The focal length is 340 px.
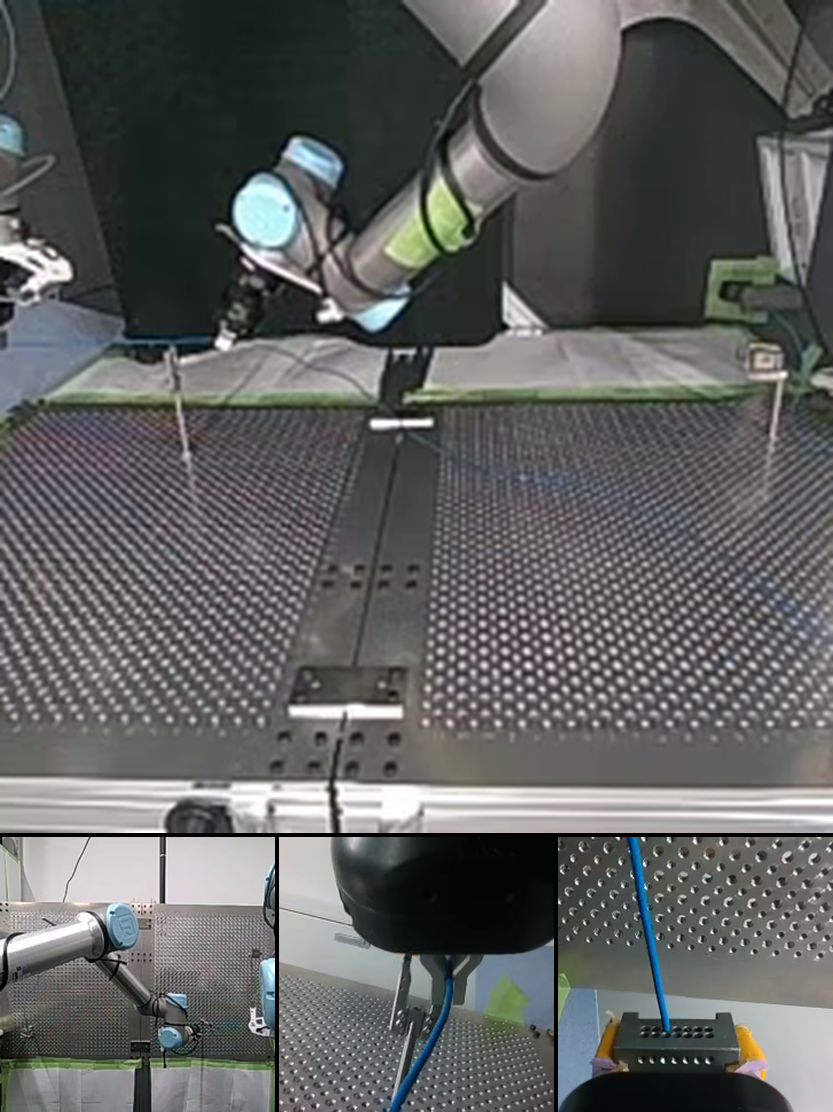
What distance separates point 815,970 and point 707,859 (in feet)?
0.504

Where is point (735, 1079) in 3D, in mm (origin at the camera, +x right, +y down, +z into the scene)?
(10, 26, 85)

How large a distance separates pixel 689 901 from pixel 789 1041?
13.52 inches

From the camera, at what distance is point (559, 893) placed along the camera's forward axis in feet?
0.997

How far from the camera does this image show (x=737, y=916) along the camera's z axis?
1.020 feet

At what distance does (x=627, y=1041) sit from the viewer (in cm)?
11.1

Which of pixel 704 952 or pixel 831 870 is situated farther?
pixel 704 952

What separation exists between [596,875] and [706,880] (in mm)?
93

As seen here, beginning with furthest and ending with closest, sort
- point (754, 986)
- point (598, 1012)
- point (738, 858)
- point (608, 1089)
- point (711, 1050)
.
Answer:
point (598, 1012) → point (754, 986) → point (738, 858) → point (711, 1050) → point (608, 1089)

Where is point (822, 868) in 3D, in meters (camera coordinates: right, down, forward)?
(0.098, -0.083, 0.280)

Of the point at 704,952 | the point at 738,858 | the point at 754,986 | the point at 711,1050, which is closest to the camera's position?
the point at 711,1050

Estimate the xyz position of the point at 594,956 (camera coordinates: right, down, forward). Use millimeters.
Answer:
(-104, -18, 348)

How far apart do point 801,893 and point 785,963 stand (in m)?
0.074

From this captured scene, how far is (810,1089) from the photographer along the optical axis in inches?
25.49

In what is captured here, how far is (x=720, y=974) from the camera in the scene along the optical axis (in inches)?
13.97

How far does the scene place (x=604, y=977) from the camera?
1.201 ft

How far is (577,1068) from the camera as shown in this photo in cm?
51.2

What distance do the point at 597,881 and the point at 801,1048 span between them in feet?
1.385

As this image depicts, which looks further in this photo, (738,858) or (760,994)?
(760,994)

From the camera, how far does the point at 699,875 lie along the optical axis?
0.942 ft

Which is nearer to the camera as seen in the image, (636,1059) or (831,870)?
(636,1059)

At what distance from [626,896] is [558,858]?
0.063 meters

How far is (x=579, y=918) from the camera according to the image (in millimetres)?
319
